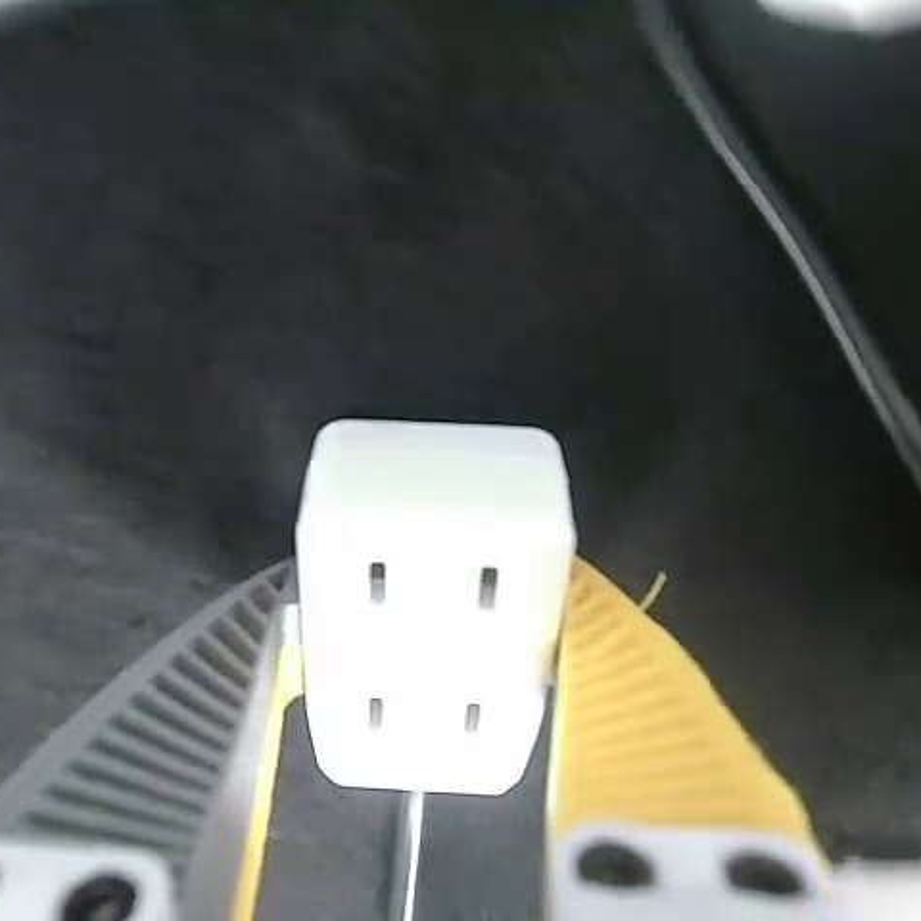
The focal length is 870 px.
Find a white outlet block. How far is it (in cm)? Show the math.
Pixel: (432, 605)
Opposite edges: (300, 602), (563, 613)
Apparent span = sqrt((563 - 300)**2 + (613 - 602)**2) = 263 px
Real span ~ 3.2 cm
Depth = focal length * real span / apparent span = 870 * 3.2 / 263 = 10.6 cm
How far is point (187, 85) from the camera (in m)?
0.090
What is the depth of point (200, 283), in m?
0.101
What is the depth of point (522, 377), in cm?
10.9
